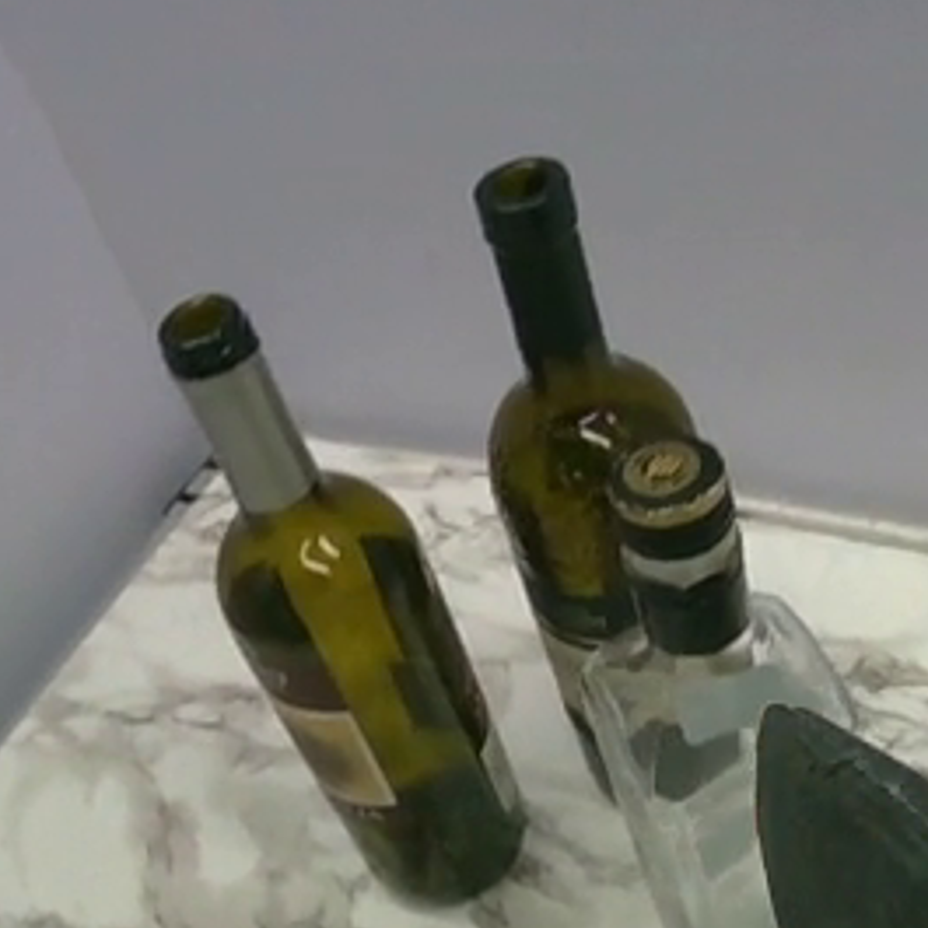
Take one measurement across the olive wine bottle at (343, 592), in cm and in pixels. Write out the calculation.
True span ~ 7.0 cm
Opposite edges: (237, 641), (422, 557)
Span in the image = sqrt((422 - 237)**2 + (641 - 557)**2) = 203 px
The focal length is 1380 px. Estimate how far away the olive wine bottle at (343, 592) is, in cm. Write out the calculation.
Distance = focal length * true span / span in the image = 1380 * 7.0 / 203 = 47.6 cm
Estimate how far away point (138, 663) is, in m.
0.745
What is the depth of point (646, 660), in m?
0.373
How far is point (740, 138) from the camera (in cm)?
55.3
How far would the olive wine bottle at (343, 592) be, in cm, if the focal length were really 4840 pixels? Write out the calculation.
Distance = focal length * true span / span in the image = 4840 * 7.0 / 203 = 166.9 cm
